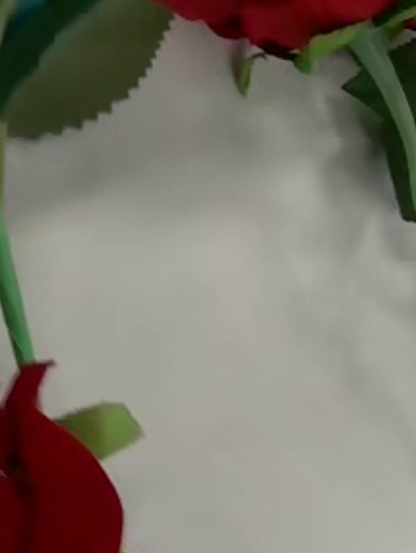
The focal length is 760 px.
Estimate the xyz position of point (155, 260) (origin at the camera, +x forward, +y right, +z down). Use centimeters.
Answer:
(22.4, -1.5, -0.4)

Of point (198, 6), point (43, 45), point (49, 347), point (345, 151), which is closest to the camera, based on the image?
point (43, 45)

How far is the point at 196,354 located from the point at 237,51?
104mm

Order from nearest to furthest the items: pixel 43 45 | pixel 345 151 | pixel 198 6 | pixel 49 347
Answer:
pixel 43 45, pixel 49 347, pixel 198 6, pixel 345 151

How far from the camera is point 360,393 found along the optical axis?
26.5 cm

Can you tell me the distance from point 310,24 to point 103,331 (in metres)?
0.098

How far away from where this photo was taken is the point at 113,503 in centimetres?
11.1

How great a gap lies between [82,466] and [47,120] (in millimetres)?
122

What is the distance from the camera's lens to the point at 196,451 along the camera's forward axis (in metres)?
0.218

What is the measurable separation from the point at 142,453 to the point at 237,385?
4.0 cm

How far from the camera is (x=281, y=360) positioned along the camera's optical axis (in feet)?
0.806

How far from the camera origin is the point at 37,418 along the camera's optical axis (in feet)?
0.375

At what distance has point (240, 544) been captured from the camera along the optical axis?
0.724ft

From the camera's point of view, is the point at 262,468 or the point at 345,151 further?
the point at 345,151

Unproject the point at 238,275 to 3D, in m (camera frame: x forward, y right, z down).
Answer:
(0.242, 0.010, 0.000)

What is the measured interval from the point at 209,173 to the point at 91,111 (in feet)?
0.141

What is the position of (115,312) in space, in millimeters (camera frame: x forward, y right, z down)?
(212, -26, 10)

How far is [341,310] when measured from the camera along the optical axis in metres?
0.267

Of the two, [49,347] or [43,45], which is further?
[49,347]

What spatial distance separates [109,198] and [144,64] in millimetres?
44

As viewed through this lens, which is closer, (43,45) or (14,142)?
(43,45)

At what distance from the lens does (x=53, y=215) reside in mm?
206

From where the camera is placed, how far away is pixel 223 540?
0.217 metres
